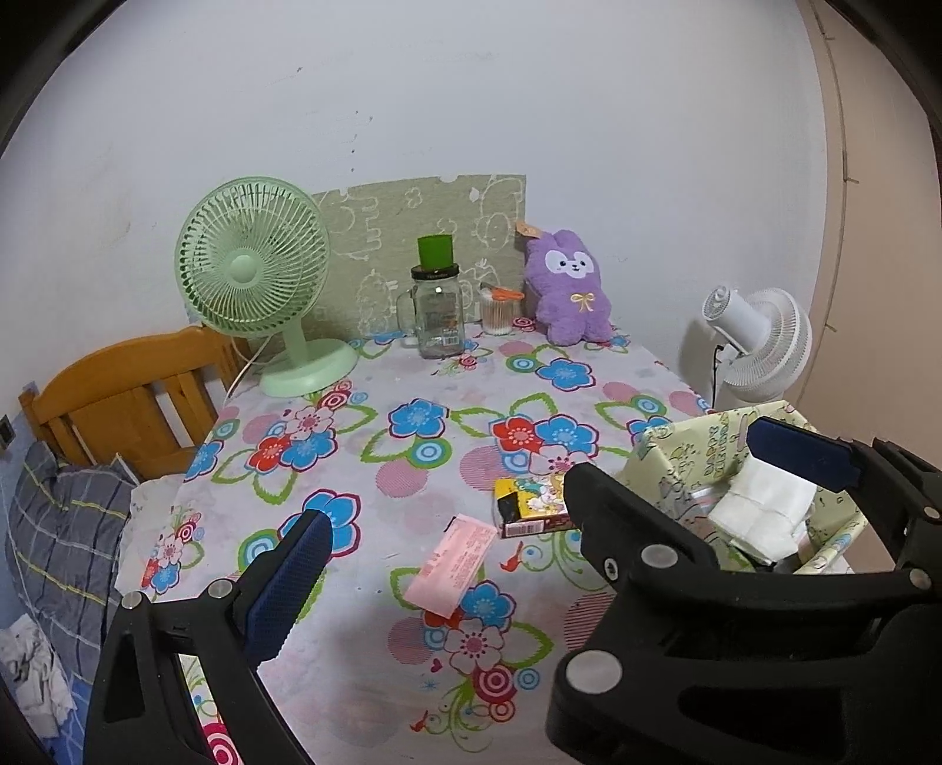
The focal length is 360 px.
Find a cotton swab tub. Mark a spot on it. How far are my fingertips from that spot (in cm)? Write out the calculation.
Where the fingertips would meet: at (474, 505), depth ≈ 13.1 cm
Cotton swab tub: at (498, 312), depth ≈ 60.1 cm
Forward = object depth − fingertip depth = 60.1 − 13.1 = 47.0 cm
Right of the fingertips ≈ 4.0 cm
Down from the fingertips ≈ -20.3 cm
Straight-line distance = √(forward² + right² + down²) = √(47.0² + 4.0² + (-20.3)²) = 51.4 cm
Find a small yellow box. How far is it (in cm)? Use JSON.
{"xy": [530, 506], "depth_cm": 28.4}
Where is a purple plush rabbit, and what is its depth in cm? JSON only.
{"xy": [569, 289], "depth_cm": 55.6}
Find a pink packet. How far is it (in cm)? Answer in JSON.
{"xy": [454, 565], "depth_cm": 25.9}
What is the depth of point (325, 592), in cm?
24.5
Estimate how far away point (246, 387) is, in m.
0.528
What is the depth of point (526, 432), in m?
0.402
